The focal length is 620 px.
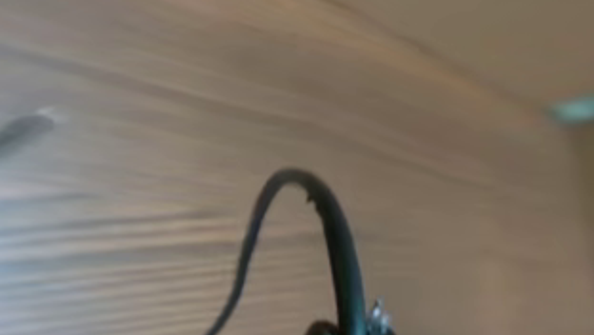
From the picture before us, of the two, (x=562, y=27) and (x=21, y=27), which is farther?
(x=562, y=27)

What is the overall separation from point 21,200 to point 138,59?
141 millimetres

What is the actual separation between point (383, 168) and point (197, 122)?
0.767 feet

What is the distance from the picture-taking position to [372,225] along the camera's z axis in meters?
0.623

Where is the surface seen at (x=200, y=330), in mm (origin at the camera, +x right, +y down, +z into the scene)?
(-68, 117, 460)

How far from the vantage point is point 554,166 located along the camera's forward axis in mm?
982

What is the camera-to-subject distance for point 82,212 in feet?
1.392

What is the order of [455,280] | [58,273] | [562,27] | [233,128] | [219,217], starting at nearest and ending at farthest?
[58,273] → [219,217] → [233,128] → [455,280] → [562,27]

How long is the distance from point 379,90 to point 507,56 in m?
0.246

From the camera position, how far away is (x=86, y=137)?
439 mm

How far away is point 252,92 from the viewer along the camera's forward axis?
0.557m

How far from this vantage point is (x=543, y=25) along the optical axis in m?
0.749

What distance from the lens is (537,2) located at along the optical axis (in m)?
0.699

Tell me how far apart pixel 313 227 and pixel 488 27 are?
0.369m

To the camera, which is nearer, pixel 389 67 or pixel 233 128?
pixel 233 128

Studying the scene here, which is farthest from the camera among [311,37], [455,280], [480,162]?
[480,162]

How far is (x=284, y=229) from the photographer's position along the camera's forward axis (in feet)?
1.772

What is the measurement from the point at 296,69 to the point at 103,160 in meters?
0.229

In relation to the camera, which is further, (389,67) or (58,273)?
(389,67)

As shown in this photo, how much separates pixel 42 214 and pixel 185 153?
4.71 inches

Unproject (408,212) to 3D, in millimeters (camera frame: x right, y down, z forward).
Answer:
(122, 48, 669)

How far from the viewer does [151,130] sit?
1.560 feet

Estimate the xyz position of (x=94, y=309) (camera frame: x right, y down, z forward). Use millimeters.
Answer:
(-128, 90, 413)
